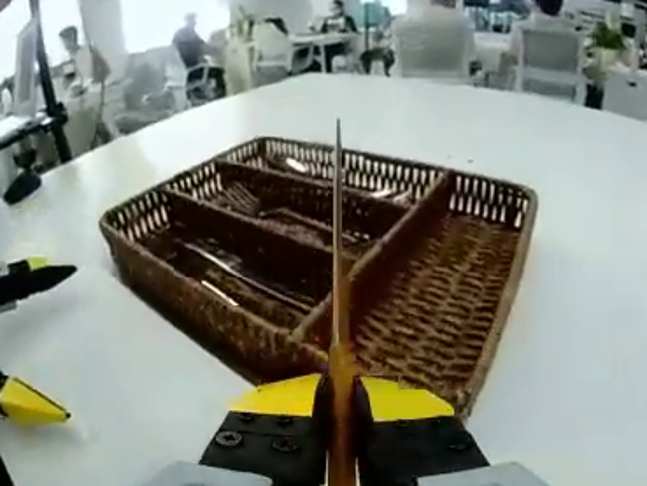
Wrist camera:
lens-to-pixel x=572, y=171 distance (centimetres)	45.7
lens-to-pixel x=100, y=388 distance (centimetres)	21.8
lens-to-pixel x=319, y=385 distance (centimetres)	10.6
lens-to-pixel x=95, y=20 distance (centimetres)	292.6
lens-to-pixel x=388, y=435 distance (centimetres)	7.9
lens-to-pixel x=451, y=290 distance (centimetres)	27.5
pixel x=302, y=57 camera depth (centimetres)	359.3
